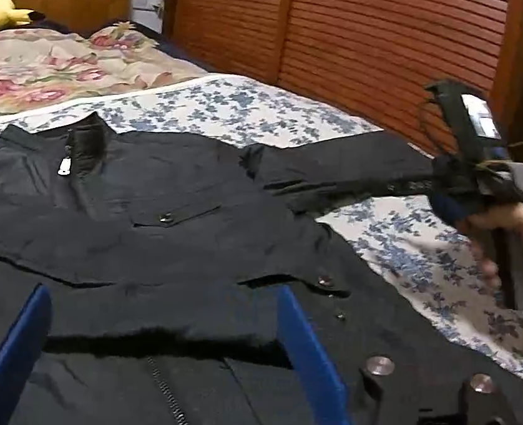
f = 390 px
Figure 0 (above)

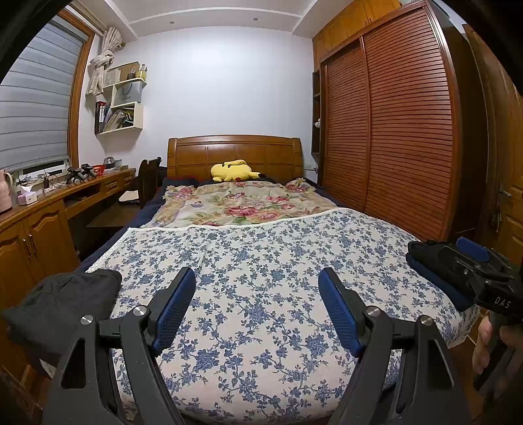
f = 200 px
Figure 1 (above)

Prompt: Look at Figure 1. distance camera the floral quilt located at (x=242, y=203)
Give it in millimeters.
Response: approx. 1375 mm

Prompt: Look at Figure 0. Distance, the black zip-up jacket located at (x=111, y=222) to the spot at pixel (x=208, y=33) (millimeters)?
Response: approx. 1150 mm

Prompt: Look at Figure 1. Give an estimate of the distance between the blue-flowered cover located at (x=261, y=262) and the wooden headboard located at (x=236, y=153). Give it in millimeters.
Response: approx. 1520 mm

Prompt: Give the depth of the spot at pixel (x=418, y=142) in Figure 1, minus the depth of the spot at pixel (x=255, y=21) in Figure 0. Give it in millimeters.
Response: -405 mm

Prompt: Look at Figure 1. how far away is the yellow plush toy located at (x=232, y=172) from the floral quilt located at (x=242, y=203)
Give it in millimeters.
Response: approx. 548 mm

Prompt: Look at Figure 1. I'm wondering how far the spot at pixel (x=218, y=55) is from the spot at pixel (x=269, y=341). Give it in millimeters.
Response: approx. 2456 mm

